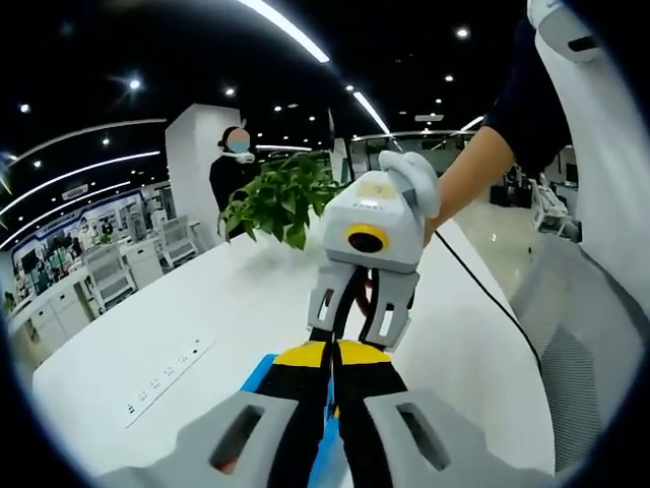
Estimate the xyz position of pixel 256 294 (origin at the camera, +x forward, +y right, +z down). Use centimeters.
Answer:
(52.5, -19.0, 12.9)

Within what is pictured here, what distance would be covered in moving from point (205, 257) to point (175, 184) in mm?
3015

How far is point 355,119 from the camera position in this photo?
484.3 centimetres

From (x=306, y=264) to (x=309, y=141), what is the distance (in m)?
5.199

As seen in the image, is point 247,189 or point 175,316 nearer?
point 175,316

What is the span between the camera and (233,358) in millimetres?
311

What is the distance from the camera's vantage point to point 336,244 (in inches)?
6.00

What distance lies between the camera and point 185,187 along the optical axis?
2.749m

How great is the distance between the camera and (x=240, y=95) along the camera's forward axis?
2.839 metres

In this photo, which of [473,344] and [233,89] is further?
[233,89]

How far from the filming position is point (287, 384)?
0.216 ft

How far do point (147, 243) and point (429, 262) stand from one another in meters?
2.614

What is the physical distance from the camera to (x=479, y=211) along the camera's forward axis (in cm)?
393.8

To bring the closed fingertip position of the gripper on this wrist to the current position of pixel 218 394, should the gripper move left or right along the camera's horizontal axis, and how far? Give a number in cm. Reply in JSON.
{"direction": "left", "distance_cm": 17.0}

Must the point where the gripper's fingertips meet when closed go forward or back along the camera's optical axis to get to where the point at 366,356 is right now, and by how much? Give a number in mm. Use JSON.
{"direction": "back", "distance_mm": 27}

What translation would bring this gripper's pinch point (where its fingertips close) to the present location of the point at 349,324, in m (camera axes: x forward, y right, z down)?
(0.256, 0.033, 0.088)

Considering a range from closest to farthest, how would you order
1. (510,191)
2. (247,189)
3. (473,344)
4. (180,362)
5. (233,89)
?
(473,344), (180,362), (247,189), (233,89), (510,191)

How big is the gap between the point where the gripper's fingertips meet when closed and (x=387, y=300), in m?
0.060

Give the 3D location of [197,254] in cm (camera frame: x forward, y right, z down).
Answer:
(245.2, -174.6, 13.2)

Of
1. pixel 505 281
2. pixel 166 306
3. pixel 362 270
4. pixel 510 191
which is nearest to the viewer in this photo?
pixel 362 270

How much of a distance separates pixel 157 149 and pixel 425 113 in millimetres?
6669

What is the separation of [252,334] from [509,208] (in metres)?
5.841

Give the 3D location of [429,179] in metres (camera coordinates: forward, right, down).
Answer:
(0.127, 0.066, -0.043)

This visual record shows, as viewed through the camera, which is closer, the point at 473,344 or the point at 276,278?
the point at 473,344

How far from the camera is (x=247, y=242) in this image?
3.366ft

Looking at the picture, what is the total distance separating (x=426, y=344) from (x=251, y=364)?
286mm

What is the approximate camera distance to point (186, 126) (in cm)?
239.7
